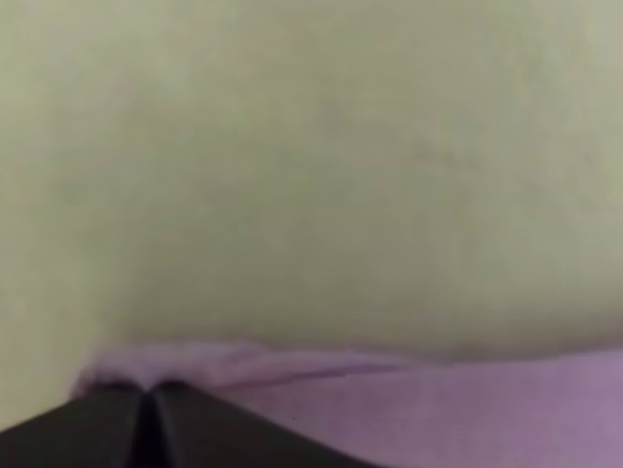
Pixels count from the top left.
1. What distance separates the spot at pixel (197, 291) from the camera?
That's 6.1 inches.
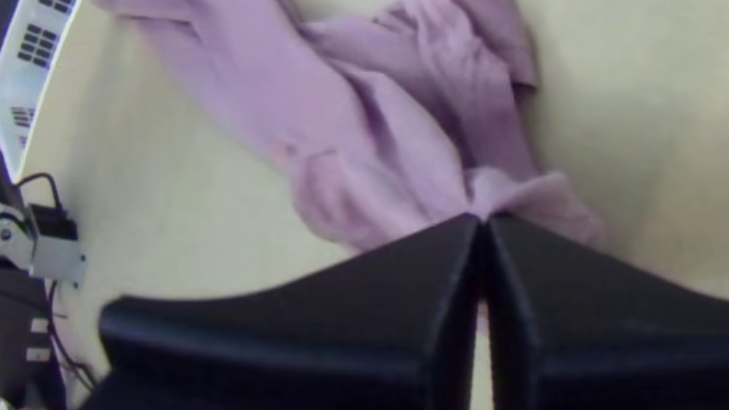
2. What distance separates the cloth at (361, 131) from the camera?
That's 11.6 inches.
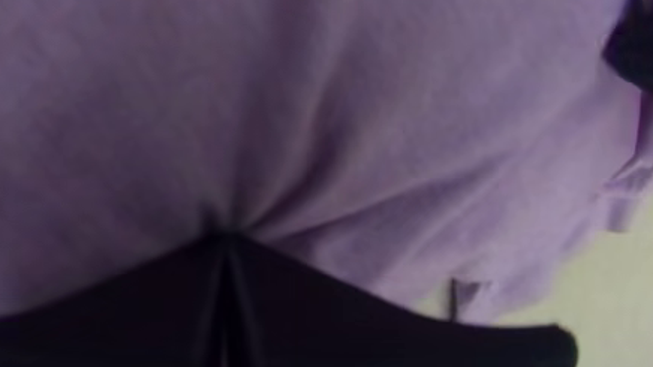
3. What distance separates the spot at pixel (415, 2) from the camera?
That's 3.7 inches.
